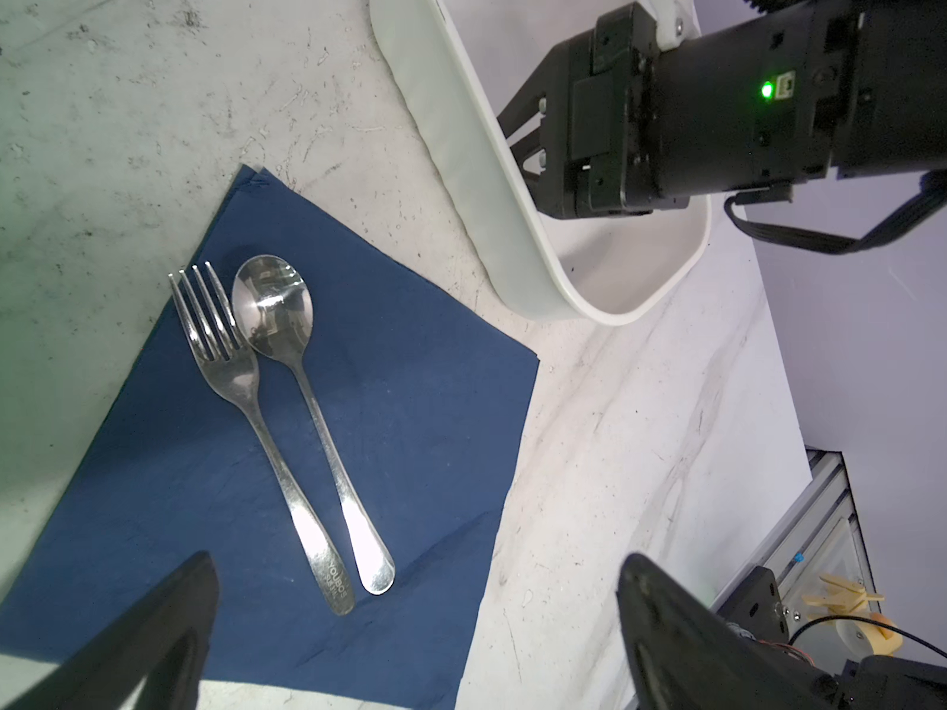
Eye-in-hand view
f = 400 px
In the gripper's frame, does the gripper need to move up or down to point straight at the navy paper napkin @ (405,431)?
down
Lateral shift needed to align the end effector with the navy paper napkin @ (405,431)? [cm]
left 0.7
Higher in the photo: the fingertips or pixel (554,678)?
the fingertips
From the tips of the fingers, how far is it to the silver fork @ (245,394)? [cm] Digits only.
12.4
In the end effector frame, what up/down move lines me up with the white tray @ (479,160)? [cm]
up 7.7
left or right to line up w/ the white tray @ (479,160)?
right
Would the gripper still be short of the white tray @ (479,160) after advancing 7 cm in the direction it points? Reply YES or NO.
YES
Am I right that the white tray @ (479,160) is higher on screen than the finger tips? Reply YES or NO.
YES
